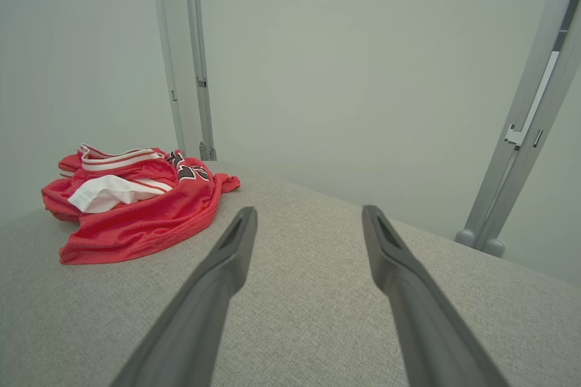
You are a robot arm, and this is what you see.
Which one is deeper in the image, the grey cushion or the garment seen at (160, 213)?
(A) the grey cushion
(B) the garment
(B)
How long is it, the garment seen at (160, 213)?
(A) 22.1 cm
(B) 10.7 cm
(A)
